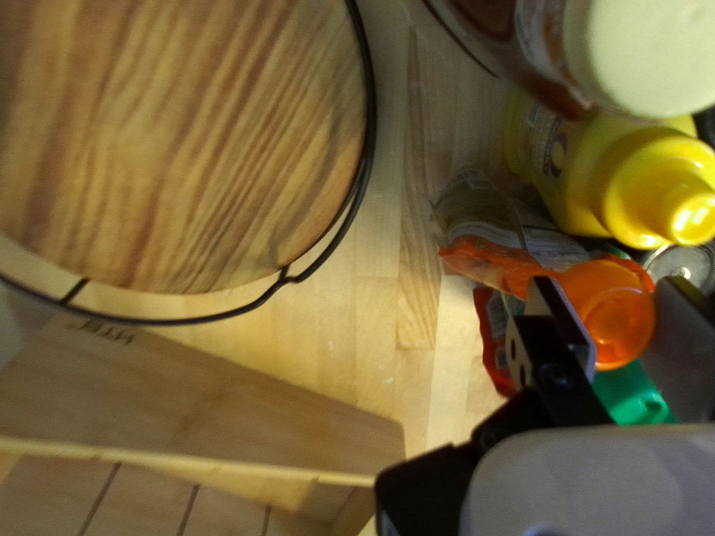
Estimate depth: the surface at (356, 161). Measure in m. ~0.281 m
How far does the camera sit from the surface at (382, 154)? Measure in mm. ~304 mm
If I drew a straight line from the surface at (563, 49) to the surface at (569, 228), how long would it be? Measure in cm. ~12.5 cm
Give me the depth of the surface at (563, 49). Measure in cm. ~9.8 cm
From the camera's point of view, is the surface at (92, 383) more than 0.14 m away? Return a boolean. true
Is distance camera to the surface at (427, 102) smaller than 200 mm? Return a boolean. false
